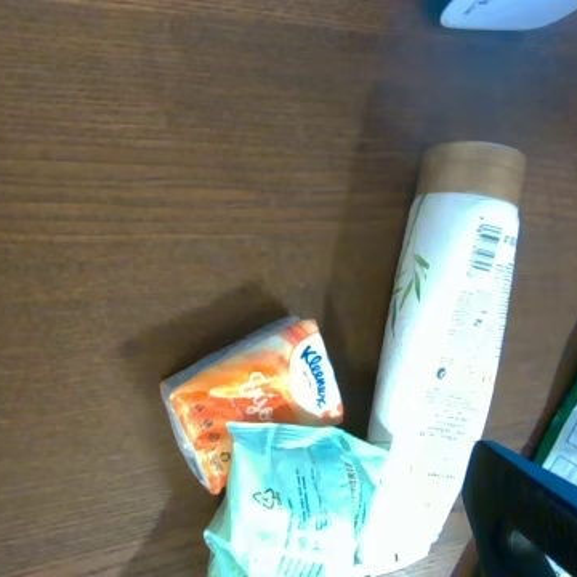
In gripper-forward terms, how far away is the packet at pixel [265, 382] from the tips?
It's 4.5in.
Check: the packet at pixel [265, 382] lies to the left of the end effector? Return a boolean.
false
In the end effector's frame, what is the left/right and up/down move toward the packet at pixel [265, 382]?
It's 0.9in to the right and 2.5in down.
